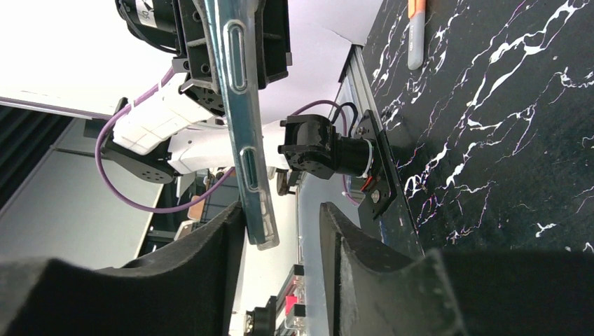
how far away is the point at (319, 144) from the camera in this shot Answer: 44.1 cm
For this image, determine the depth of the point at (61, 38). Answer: 62.7 cm
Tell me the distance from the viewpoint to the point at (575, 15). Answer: 21.1 cm
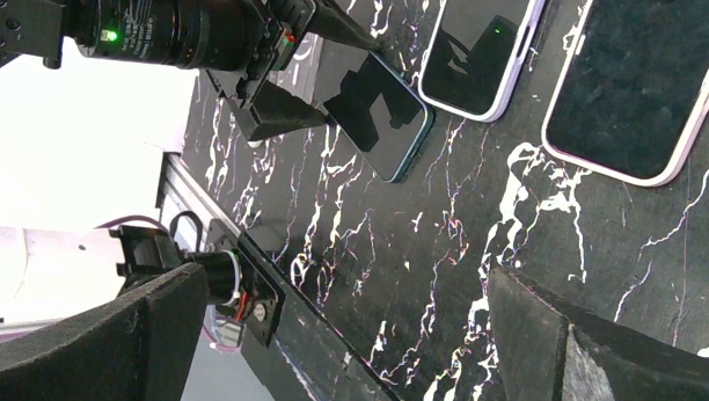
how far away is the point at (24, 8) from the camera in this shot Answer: 28.0 cm
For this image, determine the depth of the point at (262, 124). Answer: 42.4 cm
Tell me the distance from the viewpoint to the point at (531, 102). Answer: 30.5 cm
